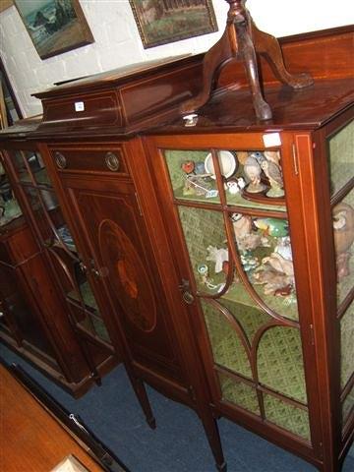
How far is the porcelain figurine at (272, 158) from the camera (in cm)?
97.1
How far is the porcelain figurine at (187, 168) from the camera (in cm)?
113.3
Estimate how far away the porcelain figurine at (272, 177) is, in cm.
95.3
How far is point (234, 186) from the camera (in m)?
1.032
